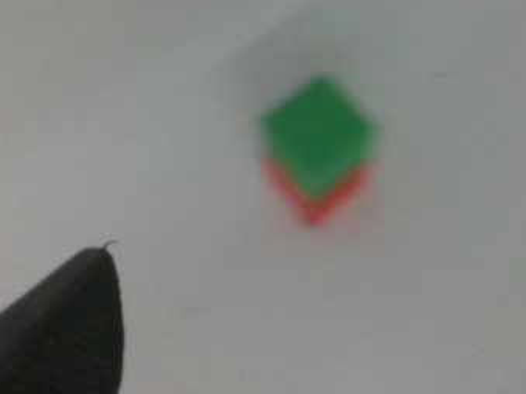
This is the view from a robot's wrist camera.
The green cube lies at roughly 406mm from the camera.
